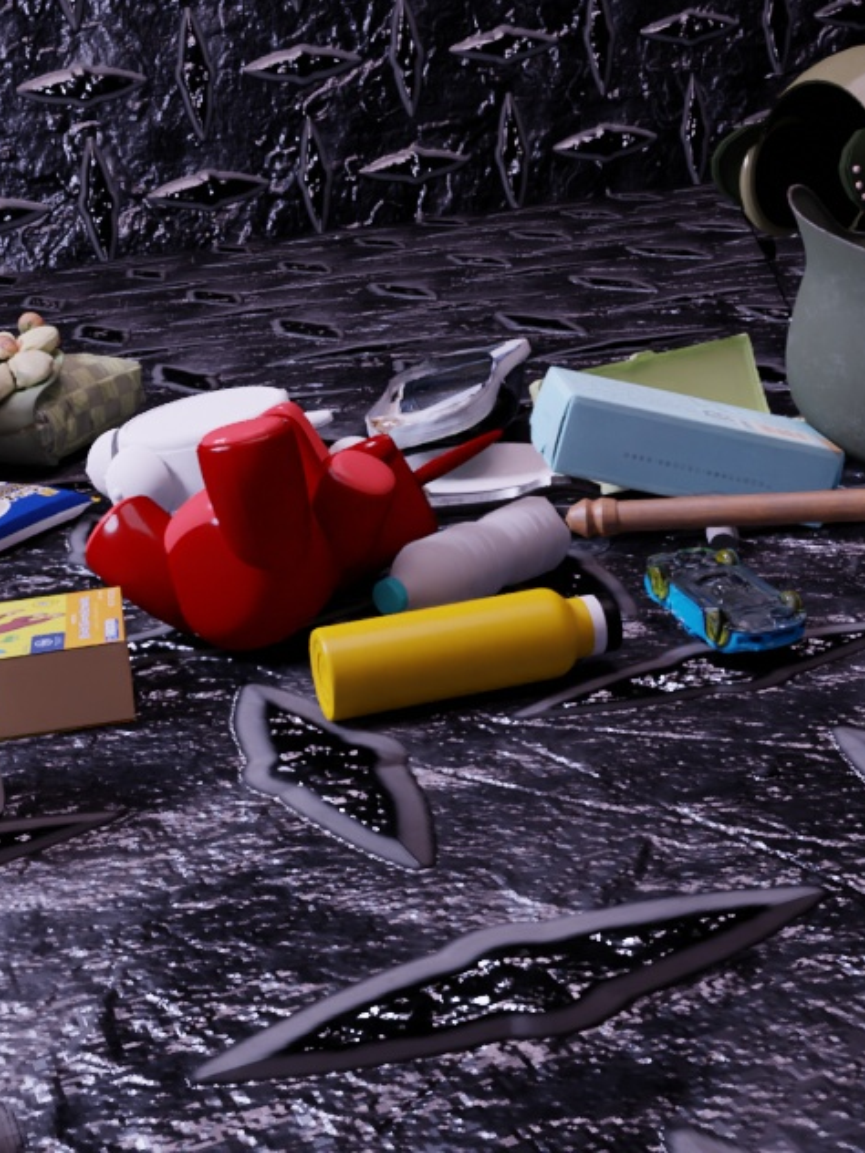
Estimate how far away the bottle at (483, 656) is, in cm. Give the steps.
Opposite edges: (313, 684), (619, 623)
Physical size parallel to the image plane ≈ 14.6 cm
Size in the image = √((619 − 313)² + (684 − 623)²) = 312 px
Focal length ≈ 1670 px
Distance = focal length × physical size ÷ size in the image = 1670 × 14.6 ÷ 312 = 78.1 cm
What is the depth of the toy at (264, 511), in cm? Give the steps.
Opposite edges: (198, 637), (490, 432)
Physical size parallel to the image plane ≈ 19.4 cm
Size in the image = √((490 − 198)² + (637 − 432)²) = 357 px
Distance = focal length × physical size ÷ size in the image = 1670 × 19.4 ÷ 357 = 90.8 cm
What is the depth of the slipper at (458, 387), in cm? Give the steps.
Opposite edges: (365, 415), (525, 360)
Physical size parallel to the image plane ≈ 12.8 cm
Size in the image = √((525 − 365)² + (415 − 360)²) = 169 px
Distance = focal length × physical size ÷ size in the image = 1670 × 12.8 ÷ 169 = 126.5 cm
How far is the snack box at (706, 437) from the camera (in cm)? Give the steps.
Opposite edges: (530, 414), (840, 481)
Physical size parallel to the image plane ≈ 19.0 cm
Size in the image = √((840 − 530)² + (481 − 414)²) = 317 px
Distance = focal length × physical size ÷ size in the image = 1670 × 19.0 ÷ 317 = 100.1 cm
